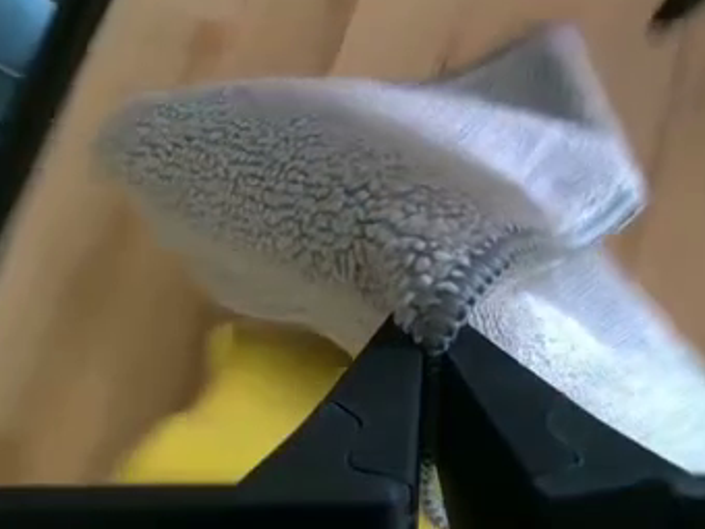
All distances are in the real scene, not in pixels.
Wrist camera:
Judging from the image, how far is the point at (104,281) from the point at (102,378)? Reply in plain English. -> Measured in 3D, the distance from the point at (104,281) to the point at (102,378) is 0.036 m.
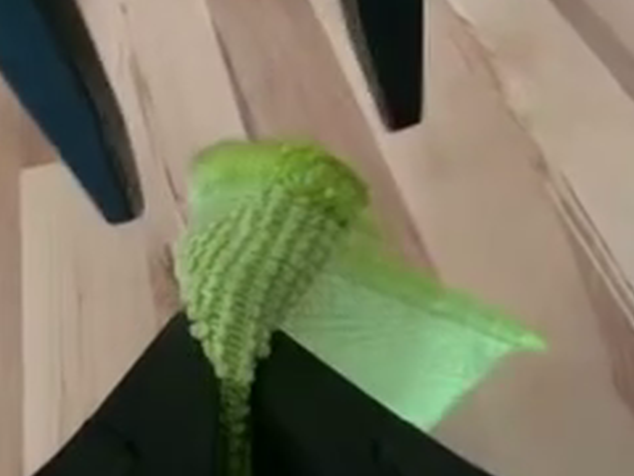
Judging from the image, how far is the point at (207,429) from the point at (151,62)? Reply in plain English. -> Measured in 3D, the distance from the point at (207,429) to the point at (151,62) is 0.308 m.
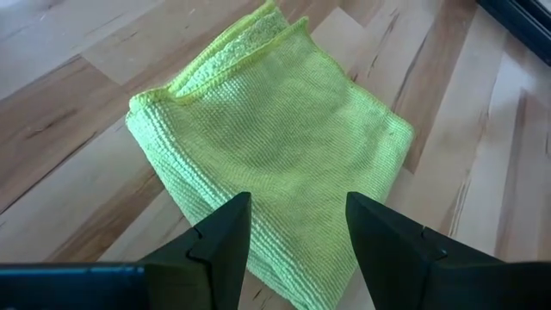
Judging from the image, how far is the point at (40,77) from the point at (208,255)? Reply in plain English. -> Measured in 3D, the distance from the point at (40,77) to the point at (208,255) is 0.157 m.
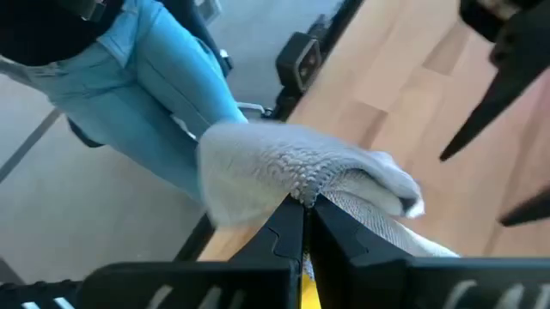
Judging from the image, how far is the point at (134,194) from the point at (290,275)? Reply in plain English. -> Measured in 3D, the distance from the point at (134,194) to the point at (290,275) is 1.348 m.
